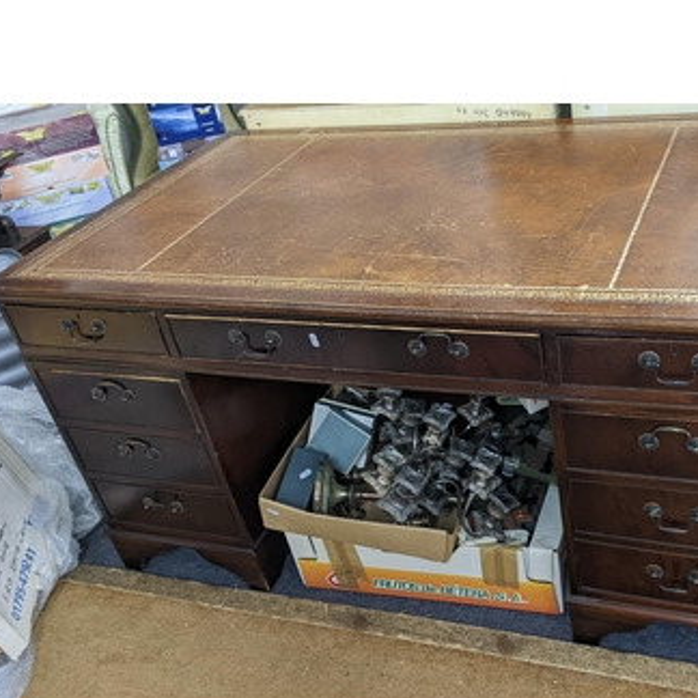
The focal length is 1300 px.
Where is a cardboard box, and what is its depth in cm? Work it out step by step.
Location: (449, 578)
Endpoints: (298, 569), (561, 569)
Apparent size = 561 − 298 = 263 px
Actual size ≈ 50.8 cm
Depth = focal length × actual size / apparent size = 1300 × 50.8 / 263 = 251.1 cm
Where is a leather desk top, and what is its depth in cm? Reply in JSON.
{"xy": [479, 229], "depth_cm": 223.2}
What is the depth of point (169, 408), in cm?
241.0
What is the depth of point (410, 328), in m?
2.099
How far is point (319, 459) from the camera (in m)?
2.585
